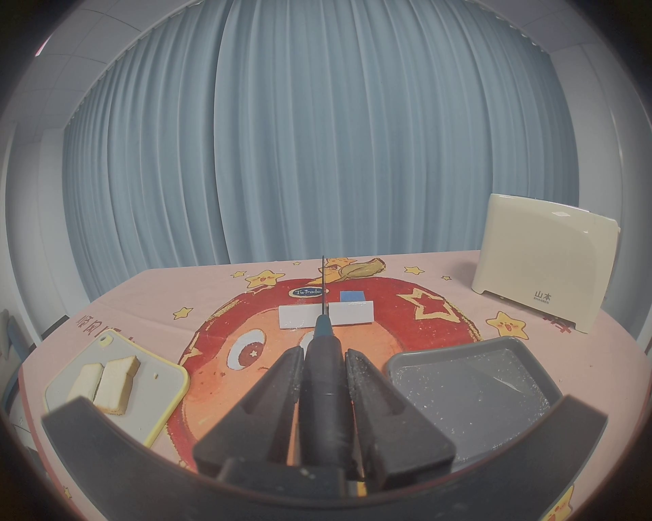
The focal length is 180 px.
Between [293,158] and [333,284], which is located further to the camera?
[293,158]

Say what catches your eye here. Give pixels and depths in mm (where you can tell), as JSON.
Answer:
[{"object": "cream toaster", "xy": [547, 257]}, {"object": "board", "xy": [160, 387]}, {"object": "bread", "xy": [115, 385]}, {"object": "knife", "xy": [322, 326], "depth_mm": 100}, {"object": "dark grey tray", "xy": [468, 390], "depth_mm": 100}]

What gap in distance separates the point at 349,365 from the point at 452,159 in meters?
1.157

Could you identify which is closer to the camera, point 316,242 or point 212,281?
point 212,281

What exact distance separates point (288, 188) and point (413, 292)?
2.668 feet

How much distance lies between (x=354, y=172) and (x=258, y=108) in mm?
609

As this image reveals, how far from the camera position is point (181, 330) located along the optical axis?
7.78 inches

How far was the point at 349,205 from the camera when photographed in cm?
87.2

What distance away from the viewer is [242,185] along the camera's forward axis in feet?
2.793

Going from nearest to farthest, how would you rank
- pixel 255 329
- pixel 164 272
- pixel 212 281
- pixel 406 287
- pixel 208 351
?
pixel 208 351 → pixel 255 329 → pixel 406 287 → pixel 212 281 → pixel 164 272

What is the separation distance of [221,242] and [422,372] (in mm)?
1087

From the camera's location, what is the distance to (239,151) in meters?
0.791

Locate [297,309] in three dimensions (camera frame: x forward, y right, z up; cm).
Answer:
(20.8, -3.5, -5.8)

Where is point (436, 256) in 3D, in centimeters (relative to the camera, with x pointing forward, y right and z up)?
(39.9, 27.7, 1.0)

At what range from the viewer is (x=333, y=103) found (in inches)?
26.94

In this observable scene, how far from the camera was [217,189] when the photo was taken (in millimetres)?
792

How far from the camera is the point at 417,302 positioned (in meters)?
0.237

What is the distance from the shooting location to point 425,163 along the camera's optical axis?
80.9 cm
